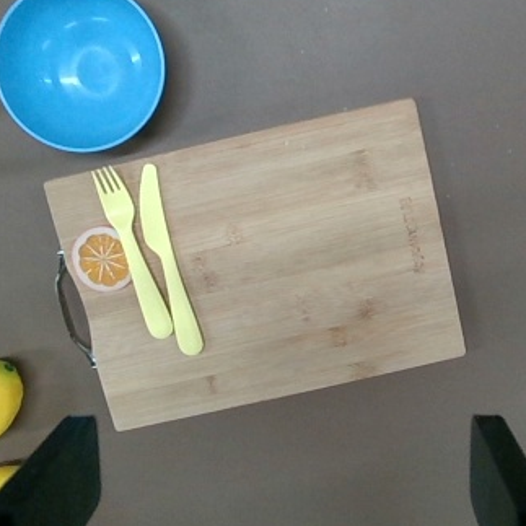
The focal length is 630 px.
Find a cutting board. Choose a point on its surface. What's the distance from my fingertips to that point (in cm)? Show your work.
Where the fingertips would meet: at (286, 429), depth ≈ 16.4 cm
Cutting board: at (290, 266), depth ≈ 55.7 cm
Ahead = object depth - fingertip depth = 55.7 - 16.4 = 39.3 cm
Right of the fingertips ≈ -2.1 cm
Down from the fingertips ≈ 0.4 cm
Distance = sqrt(ahead^2 + right^2 + down^2) = sqrt(39.3^2 + (-2.1)^2 + 0.4^2) = 39.4 cm
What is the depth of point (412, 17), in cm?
54.4
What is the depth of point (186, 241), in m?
0.552
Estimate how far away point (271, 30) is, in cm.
54.3
